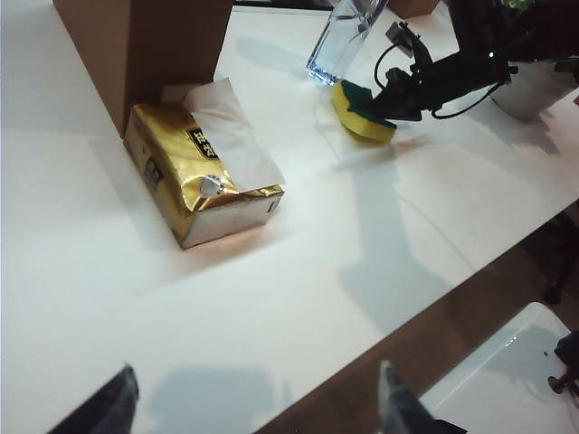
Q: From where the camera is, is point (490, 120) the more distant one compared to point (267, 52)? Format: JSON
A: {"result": true}
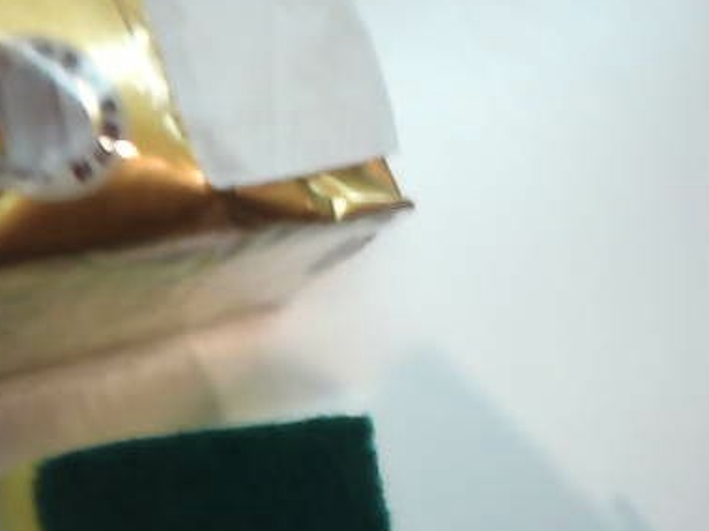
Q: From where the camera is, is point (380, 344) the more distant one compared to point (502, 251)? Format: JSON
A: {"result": false}
